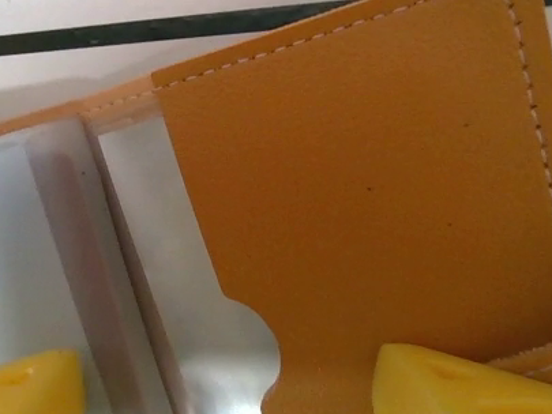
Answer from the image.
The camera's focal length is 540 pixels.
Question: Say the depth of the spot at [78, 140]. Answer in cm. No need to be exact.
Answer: I'd say 9 cm.

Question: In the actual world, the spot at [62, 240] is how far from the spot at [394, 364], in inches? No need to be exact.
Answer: About 2 in, straight-line.

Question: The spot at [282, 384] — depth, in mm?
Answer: 94 mm from the camera.

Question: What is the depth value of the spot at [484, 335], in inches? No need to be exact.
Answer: It's roughly 3 in from the lens.

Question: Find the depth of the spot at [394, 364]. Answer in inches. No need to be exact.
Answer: I'd estimate 3 in.

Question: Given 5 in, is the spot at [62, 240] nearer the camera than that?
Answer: yes

